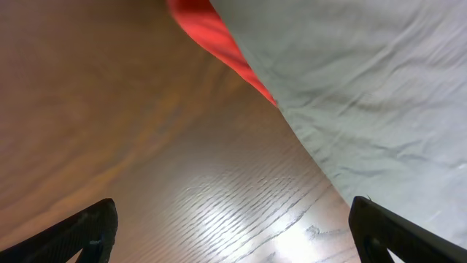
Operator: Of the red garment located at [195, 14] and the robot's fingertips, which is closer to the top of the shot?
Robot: The red garment located at [195, 14] is closer to the top edge than the robot's fingertips.
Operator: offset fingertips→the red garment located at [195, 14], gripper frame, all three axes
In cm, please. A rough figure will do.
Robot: Getting the fingertips onto the red garment requires moving 3 cm left, 8 cm up and 17 cm forward.
